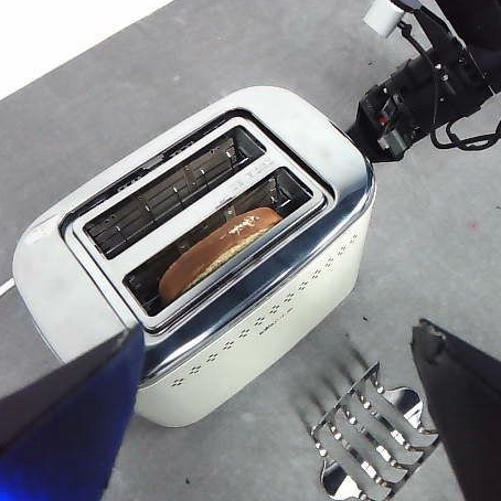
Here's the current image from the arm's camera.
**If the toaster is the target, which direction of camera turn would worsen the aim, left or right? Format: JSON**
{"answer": "right"}

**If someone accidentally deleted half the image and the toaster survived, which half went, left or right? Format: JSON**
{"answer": "right"}

